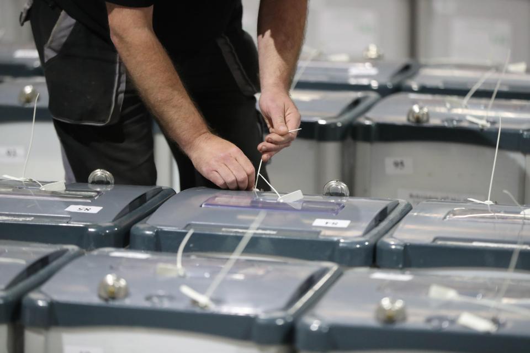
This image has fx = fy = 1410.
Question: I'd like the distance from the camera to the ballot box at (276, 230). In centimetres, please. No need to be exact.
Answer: 227

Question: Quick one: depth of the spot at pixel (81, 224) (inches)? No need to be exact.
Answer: 91

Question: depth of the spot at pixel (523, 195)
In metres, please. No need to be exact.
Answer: 3.03

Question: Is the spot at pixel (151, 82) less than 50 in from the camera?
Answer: No

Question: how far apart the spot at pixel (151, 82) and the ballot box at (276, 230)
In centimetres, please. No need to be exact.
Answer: 52

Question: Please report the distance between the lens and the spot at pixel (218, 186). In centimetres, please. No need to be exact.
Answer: 262

